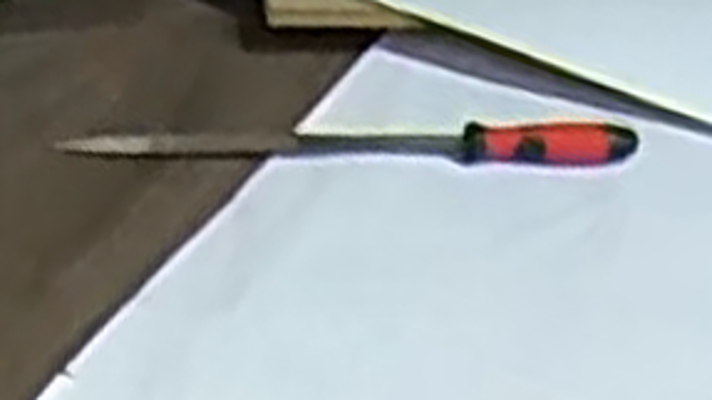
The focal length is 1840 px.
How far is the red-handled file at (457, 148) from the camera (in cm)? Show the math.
Opposite edges: (59, 145), (639, 145)
Actual size ≈ 19.8 cm
Apparent size = 639 − 59 = 580 px
Depth = focal length × actual size / apparent size = 1840 × 19.8 / 580 = 62.8 cm
